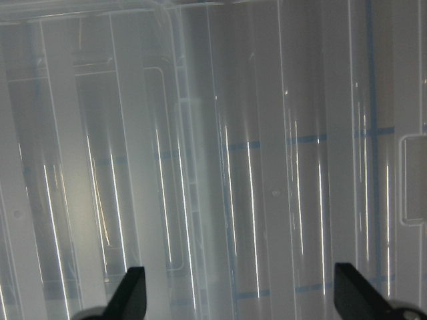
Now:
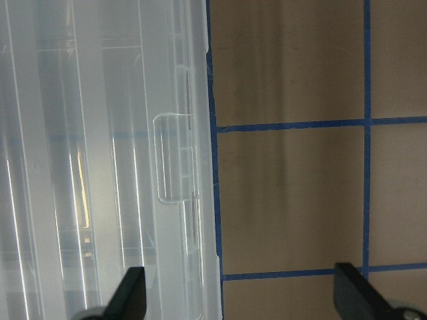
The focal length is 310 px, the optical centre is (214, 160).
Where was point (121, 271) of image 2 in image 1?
hidden
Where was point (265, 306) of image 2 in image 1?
out of view
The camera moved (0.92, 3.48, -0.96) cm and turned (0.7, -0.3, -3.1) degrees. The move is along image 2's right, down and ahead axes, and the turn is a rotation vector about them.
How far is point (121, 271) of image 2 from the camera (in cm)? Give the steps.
In image 1: hidden, so can't triangulate
Depth by eye ≈ 45.9 cm
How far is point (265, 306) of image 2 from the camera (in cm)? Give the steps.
In image 1: out of view, so can't triangulate
Depth by eye ≈ 51.0 cm
